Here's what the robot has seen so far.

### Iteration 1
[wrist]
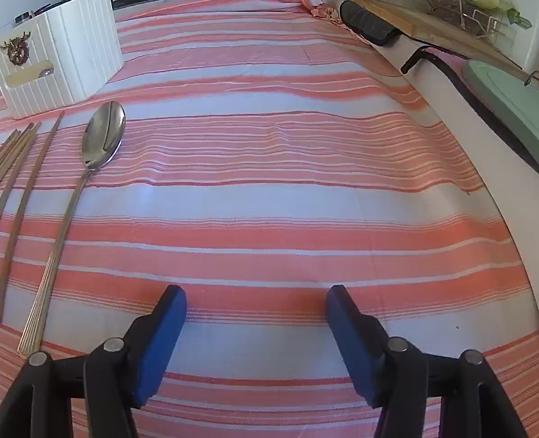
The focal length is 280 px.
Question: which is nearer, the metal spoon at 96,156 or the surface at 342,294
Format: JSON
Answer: {"result": "surface at 342,294"}


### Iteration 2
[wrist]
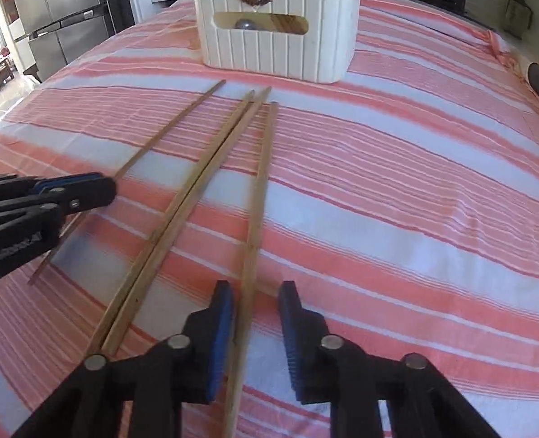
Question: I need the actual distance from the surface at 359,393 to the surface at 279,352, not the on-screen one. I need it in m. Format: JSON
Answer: {"result_m": 0.058}

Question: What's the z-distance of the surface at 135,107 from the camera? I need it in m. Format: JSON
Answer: {"result_m": 0.228}

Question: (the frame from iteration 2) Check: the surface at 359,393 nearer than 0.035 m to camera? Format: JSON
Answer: {"result": false}

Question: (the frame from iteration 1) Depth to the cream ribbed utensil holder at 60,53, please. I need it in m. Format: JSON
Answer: {"result_m": 0.191}

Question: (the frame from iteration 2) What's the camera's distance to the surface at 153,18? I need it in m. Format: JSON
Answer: {"result_m": 0.481}

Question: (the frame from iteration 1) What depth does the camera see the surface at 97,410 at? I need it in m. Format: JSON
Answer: {"result_m": 0.044}

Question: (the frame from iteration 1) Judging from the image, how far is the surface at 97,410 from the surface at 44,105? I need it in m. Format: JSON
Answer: {"result_m": 0.354}

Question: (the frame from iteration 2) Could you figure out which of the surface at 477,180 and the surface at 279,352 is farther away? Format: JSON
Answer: {"result": "surface at 477,180"}

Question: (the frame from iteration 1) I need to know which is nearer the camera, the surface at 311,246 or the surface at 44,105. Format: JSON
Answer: {"result": "surface at 311,246"}

